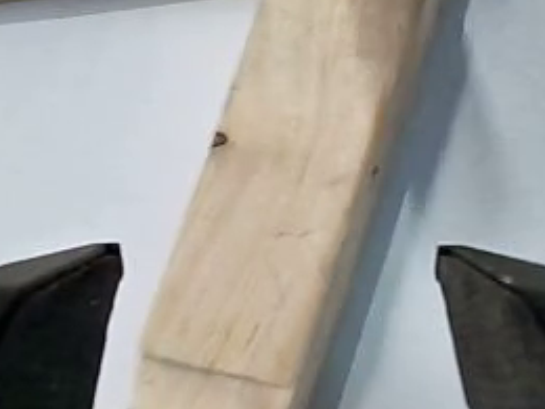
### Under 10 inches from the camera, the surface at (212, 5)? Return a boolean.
True

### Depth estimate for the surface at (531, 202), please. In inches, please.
Around 5.0 inches.

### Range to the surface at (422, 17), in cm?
Around 12.9 centimeters.

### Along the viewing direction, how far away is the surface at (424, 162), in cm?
Around 13.5 centimeters.

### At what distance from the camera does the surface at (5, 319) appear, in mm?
Around 65 millimeters.

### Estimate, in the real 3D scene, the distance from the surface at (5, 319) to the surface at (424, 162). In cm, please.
Around 9.4 centimeters.

